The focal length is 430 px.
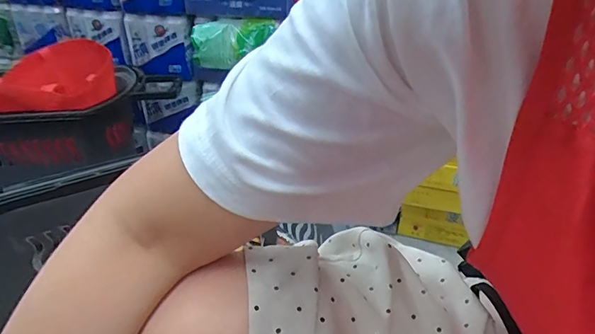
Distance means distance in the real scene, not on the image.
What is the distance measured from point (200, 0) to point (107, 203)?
2.805ft

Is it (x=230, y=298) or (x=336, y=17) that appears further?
(x=230, y=298)

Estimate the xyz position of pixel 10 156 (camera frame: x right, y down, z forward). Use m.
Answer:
(-0.610, -0.022, 0.911)

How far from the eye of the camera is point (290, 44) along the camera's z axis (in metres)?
0.20

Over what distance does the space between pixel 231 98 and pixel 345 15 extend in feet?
0.25

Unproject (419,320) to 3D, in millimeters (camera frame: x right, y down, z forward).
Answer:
(87, 109, 305)

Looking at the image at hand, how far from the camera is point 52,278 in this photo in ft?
0.79

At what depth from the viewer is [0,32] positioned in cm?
125.2

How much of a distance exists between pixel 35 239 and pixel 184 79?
0.61 meters

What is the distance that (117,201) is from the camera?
255 millimetres

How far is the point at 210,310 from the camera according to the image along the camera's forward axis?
0.853 feet

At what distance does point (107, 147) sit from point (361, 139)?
91.9cm

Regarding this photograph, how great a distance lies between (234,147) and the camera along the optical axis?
0.724 feet

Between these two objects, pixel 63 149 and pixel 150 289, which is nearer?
pixel 150 289

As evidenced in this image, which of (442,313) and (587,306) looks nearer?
(587,306)

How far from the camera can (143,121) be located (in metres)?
1.20

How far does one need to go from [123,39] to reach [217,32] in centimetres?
28.3

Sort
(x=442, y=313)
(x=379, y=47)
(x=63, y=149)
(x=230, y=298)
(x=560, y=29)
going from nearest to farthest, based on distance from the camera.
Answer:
1. (x=560, y=29)
2. (x=379, y=47)
3. (x=230, y=298)
4. (x=442, y=313)
5. (x=63, y=149)

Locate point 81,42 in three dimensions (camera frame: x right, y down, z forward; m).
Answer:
(-0.459, -0.264, 0.908)

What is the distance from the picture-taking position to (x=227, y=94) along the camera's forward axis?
0.755 feet

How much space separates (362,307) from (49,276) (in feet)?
0.64

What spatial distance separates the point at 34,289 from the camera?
24.0 centimetres

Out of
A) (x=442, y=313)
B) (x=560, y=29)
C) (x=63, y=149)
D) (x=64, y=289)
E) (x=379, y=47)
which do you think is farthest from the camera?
(x=63, y=149)
